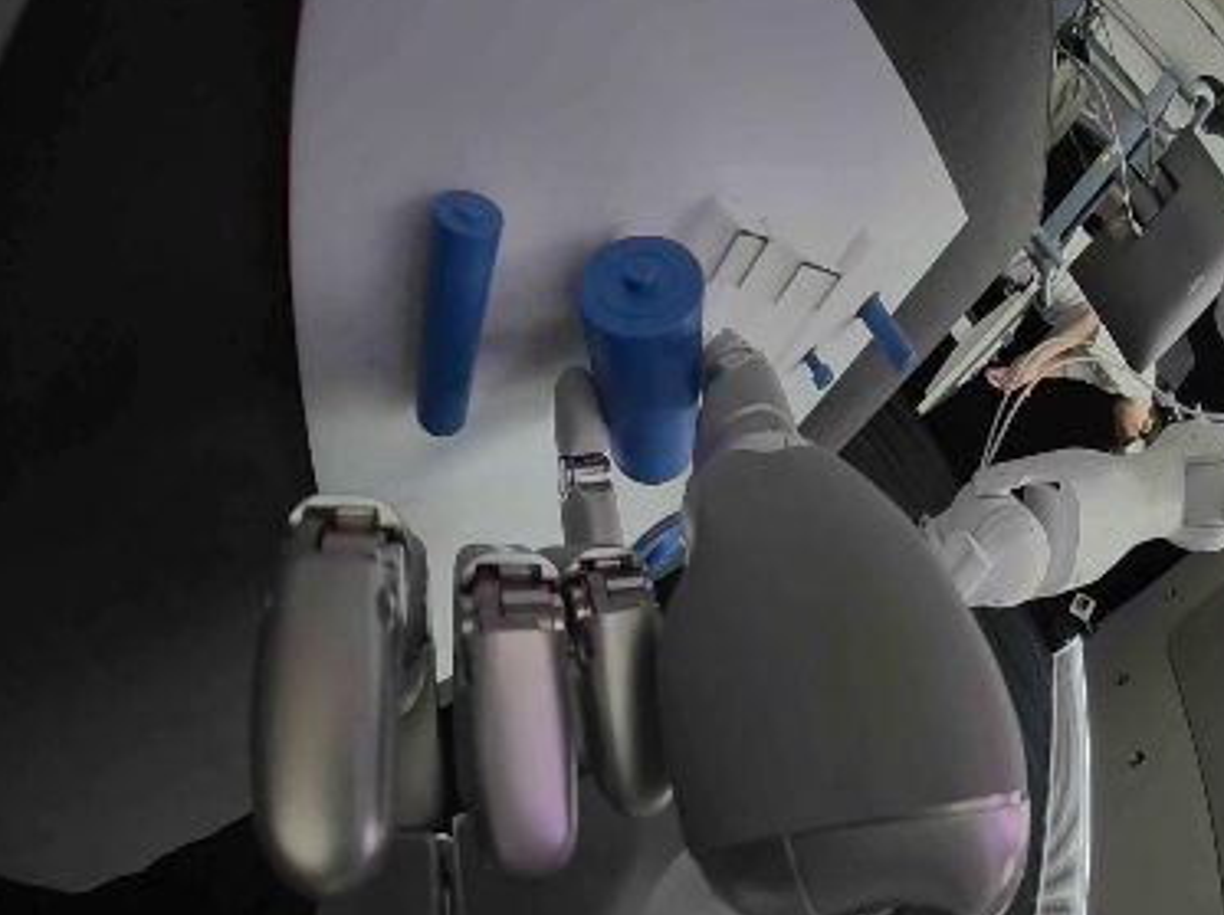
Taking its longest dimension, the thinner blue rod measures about 4.9 cm.
